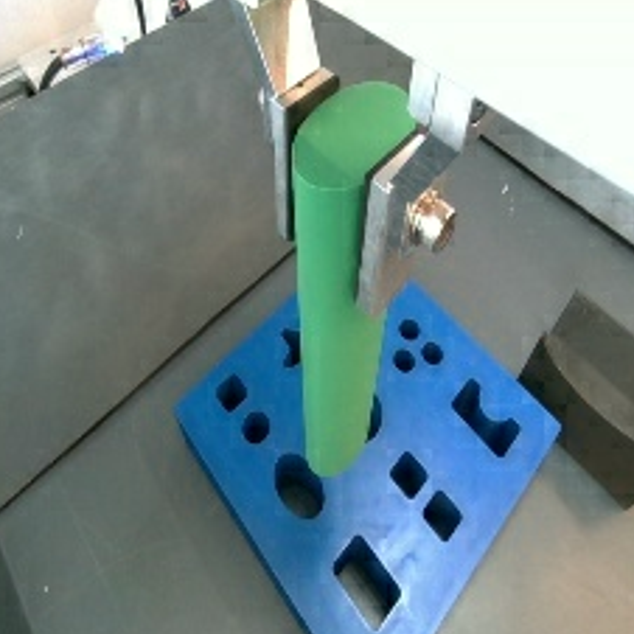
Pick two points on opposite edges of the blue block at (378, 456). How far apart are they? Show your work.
Actual size ≈ 23.0 cm
Endpoints: (267, 568), (483, 352)
Size in pixels = √((483 − 267)² + (568 − 352)²) = 305 px
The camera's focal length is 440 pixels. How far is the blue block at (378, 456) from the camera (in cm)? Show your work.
Depth = focal length × actual size ÷ size in pixels = 440 × 23.0 ÷ 305 = 33.2 cm
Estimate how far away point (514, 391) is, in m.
0.373
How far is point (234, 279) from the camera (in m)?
0.471
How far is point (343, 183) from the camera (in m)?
0.123
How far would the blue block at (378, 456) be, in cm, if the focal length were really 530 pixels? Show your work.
Depth = focal length × actual size ÷ size in pixels = 530 × 23.0 ÷ 305 = 40.0 cm
